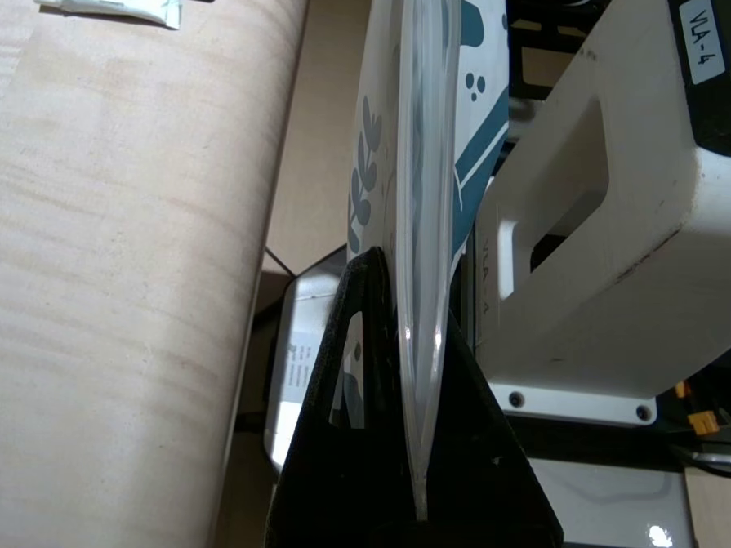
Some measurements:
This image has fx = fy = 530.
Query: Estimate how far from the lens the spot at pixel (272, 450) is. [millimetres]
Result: 689
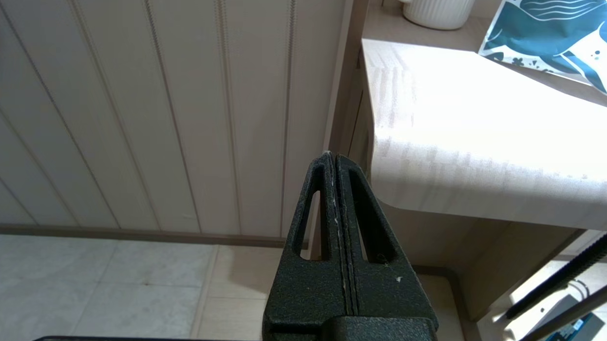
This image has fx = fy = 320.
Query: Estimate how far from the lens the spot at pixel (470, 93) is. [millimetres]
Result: 346
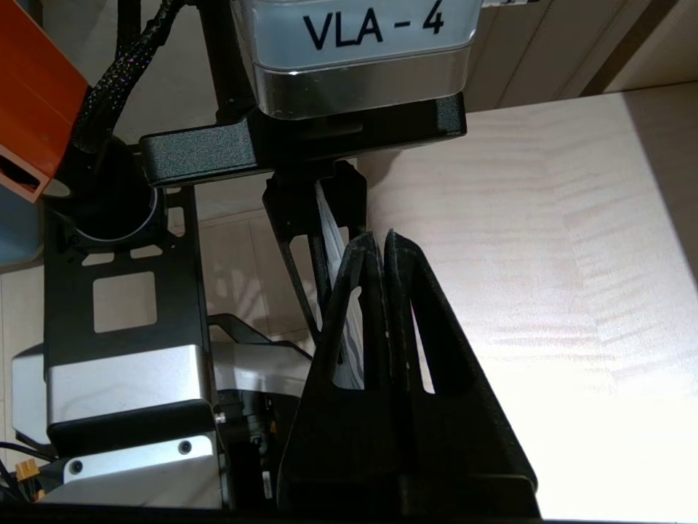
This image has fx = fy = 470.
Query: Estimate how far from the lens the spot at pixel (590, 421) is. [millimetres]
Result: 300
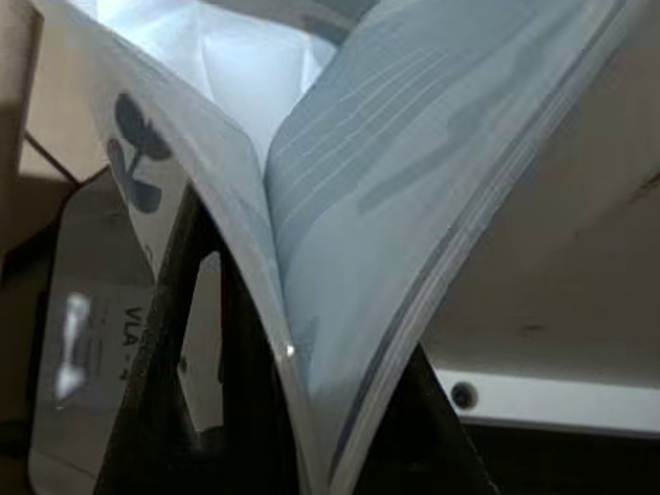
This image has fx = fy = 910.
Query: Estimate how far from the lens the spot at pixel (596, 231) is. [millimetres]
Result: 261
